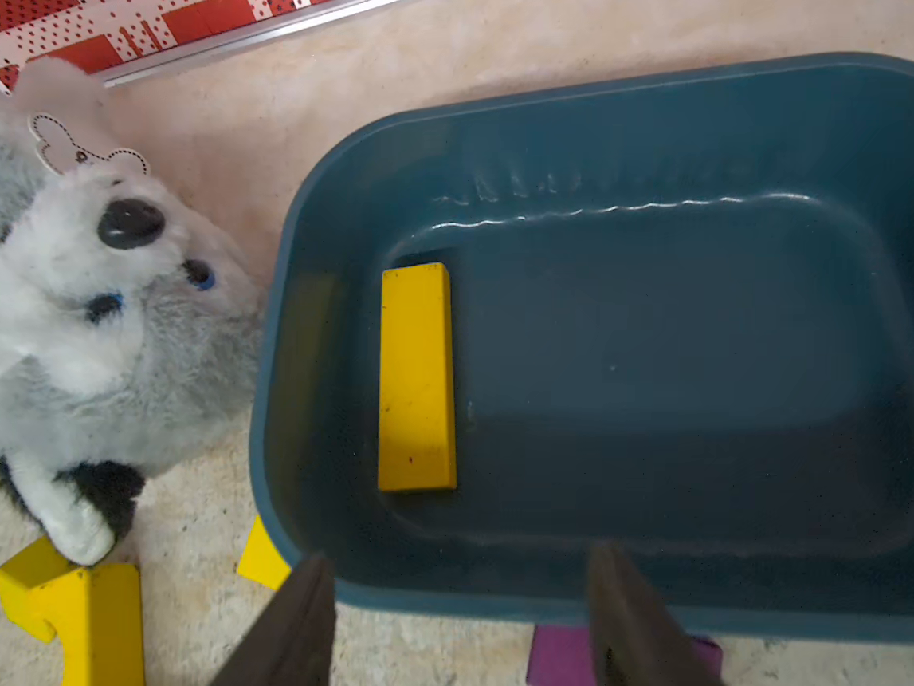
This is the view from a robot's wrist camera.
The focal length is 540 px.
Quick one: lateral offset from the jaws to the dark blue plastic tub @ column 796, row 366?
A. left by 5.1 inches
B. right by 5.1 inches
B

For this frame, decide whether the end effector is aligned with the yellow block @ column 413, row 289 to within 0.5 inches.
A. No
B. Yes
A

How far is it, along the gripper's heading, from the fingertips to the dark blue plastic tub?
A. 4.3 inches
B. 2.4 inches
A

